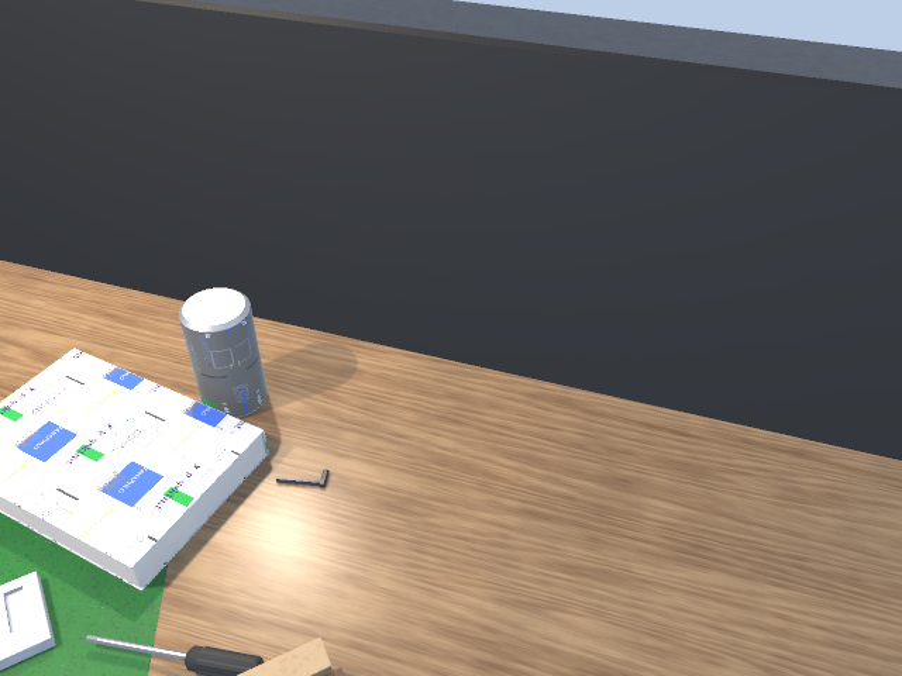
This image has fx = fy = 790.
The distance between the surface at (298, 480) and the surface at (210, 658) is 18.4 centimeters.
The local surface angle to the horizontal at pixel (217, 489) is 90 deg.
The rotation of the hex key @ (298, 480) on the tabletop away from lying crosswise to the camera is 6 deg.
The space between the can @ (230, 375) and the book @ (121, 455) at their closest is 1.2 centimeters.
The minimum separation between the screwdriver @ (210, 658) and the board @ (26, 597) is 2.7 centimeters.
